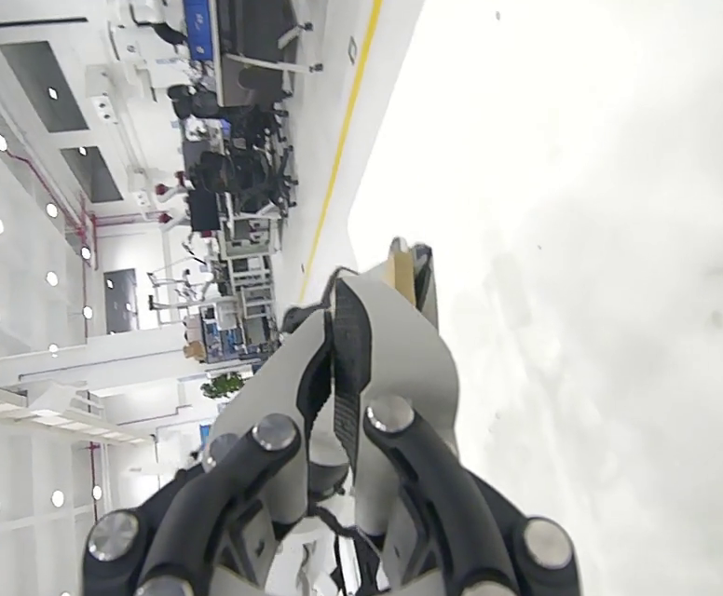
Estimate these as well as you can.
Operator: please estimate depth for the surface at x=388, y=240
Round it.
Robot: 0.6 m
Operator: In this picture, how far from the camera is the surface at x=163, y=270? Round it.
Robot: 6.1 m
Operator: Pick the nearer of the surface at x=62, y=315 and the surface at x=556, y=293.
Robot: the surface at x=556, y=293
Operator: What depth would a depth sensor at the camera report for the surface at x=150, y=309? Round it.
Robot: 6.0 m
